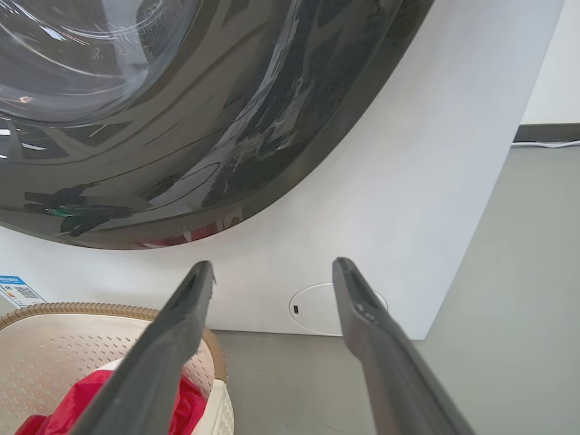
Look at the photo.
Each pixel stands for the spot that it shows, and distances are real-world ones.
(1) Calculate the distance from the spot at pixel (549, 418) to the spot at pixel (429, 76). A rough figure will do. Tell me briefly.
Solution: Close to 39 centimetres.
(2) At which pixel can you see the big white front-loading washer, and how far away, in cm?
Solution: (425, 182), 21 centimetres
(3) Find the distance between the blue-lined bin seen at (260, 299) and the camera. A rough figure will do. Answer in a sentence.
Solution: I don't see any blue-lined bin in this image.
